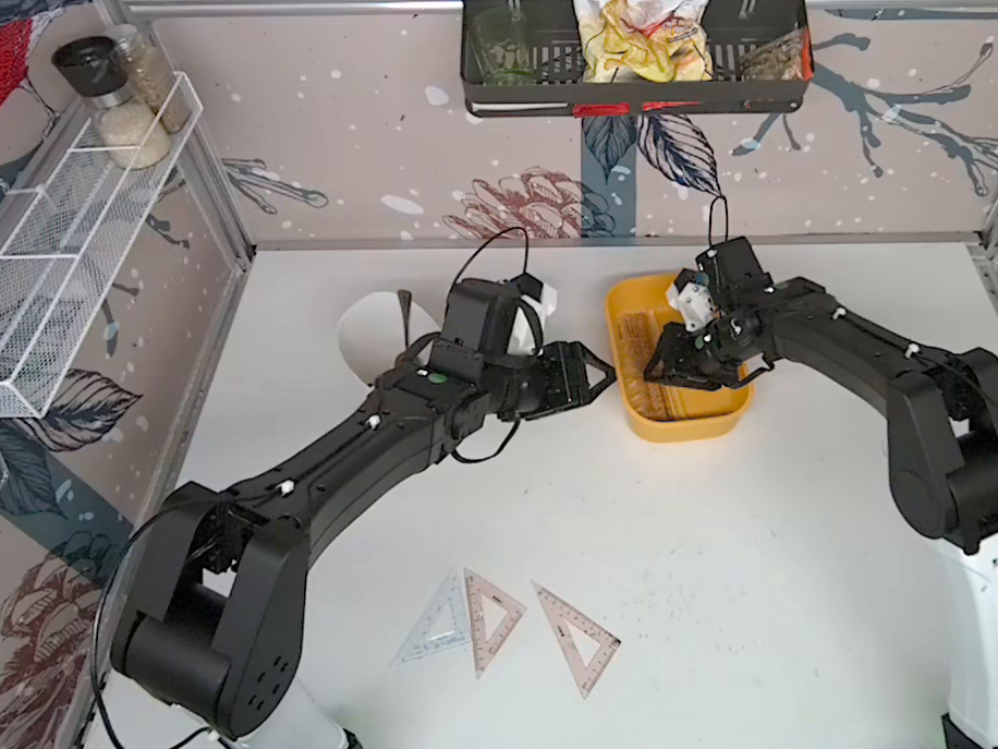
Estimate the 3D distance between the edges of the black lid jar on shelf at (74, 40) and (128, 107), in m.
0.084
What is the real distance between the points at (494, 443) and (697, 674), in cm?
33.5
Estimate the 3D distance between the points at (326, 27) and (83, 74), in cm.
30.5
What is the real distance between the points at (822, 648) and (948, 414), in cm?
34.8
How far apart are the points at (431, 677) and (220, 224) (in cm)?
74.5
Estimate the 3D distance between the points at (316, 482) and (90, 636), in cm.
60.3
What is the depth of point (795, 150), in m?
1.176
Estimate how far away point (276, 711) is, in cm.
49.0
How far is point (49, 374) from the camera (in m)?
0.693
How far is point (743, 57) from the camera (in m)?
0.943
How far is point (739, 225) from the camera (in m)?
1.259
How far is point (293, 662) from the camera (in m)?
0.492
